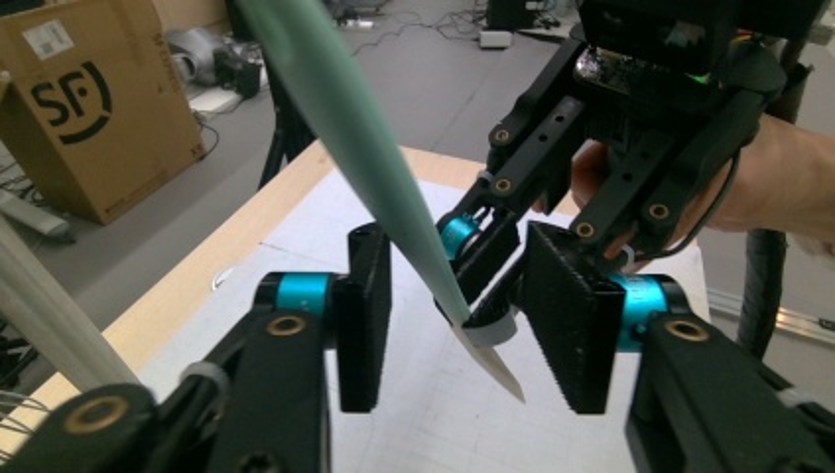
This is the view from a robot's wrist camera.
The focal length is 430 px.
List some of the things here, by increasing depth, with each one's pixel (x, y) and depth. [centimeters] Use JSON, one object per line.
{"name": "white sheet", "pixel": [438, 410], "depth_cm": 36.7}
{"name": "brown cardboard box", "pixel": [95, 113], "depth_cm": 135.9}

